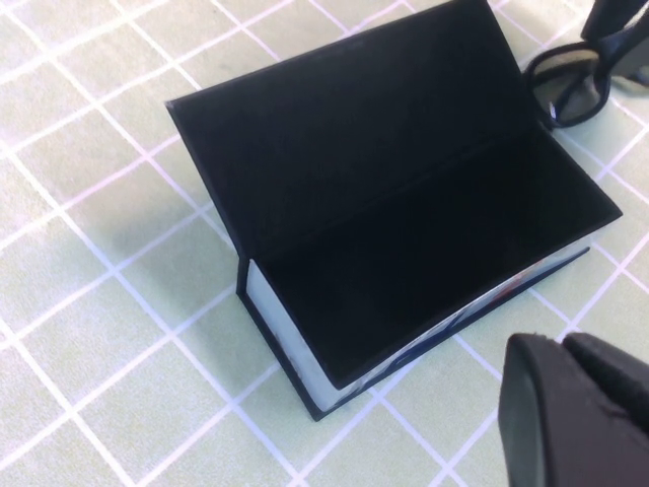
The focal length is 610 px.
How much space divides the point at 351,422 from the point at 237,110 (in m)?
0.137

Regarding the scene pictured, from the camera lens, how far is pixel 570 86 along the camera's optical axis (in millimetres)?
356

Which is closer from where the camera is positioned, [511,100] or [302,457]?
[302,457]

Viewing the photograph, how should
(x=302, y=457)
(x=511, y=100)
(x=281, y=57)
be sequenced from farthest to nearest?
(x=281, y=57)
(x=511, y=100)
(x=302, y=457)

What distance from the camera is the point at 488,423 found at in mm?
266

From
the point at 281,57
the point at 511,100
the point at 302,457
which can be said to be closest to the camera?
the point at 302,457

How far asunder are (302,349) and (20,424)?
0.371ft

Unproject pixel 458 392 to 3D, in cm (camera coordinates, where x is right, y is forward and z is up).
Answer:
(6.1, 27.1, -6.2)

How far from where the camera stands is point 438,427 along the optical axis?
0.861 ft

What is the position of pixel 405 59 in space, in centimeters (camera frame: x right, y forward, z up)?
(3.8, 27.5, 8.6)

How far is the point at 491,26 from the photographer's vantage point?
290 mm

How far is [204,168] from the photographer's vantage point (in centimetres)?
23.8

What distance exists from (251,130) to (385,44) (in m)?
0.077

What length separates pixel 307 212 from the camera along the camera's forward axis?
248 mm

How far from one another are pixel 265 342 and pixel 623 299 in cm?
17.8

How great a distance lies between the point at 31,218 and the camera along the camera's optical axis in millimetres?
279

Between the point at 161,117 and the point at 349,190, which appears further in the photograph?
the point at 161,117

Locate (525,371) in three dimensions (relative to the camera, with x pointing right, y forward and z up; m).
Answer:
(0.033, 0.099, -0.019)

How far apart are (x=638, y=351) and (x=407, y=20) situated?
189 mm

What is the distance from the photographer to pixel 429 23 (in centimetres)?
28.2

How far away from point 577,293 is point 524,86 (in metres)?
0.104

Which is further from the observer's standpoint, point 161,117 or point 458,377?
point 161,117

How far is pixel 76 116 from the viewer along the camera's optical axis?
30.8 cm
